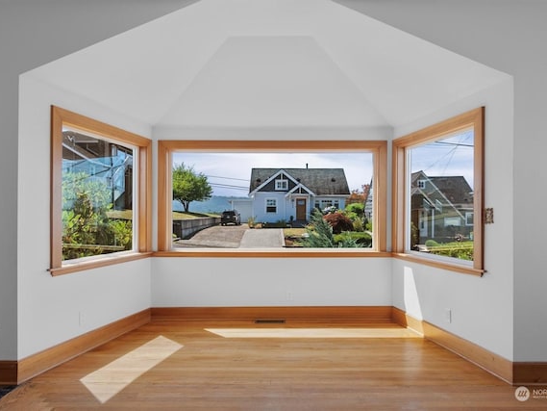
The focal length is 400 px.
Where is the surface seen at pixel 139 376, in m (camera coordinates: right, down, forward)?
(-1.03, 1.32, 3.11)

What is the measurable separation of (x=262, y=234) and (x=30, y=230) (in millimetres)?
2659

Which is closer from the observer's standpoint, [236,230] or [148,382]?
[148,382]

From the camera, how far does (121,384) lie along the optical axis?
2.97 metres

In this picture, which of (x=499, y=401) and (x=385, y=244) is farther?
(x=385, y=244)

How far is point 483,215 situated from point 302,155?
2.41 metres

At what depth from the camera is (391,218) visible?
191 inches

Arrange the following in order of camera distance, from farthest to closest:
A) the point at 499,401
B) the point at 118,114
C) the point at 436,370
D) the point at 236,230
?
the point at 236,230 > the point at 118,114 > the point at 436,370 > the point at 499,401

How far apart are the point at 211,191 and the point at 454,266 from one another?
2.97m

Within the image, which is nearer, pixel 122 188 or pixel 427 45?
pixel 427 45

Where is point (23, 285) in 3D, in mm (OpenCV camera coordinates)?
(-1873, 598, 3027)

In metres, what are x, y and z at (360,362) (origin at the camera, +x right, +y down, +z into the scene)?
(0.74, 1.33, 3.38)

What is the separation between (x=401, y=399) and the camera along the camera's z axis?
8.84ft

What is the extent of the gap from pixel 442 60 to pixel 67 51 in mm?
2910

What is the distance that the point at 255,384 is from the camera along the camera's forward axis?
2.95 m

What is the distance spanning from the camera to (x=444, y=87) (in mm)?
3502

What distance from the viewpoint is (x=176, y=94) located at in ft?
14.5

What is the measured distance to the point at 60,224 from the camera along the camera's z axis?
11.2 feet

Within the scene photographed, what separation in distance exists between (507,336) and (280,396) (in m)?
1.74

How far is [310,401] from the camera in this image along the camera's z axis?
105 inches

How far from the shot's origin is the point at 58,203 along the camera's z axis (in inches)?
133

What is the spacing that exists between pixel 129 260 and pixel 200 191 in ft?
4.08

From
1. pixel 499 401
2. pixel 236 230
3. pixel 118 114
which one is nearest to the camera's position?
pixel 499 401
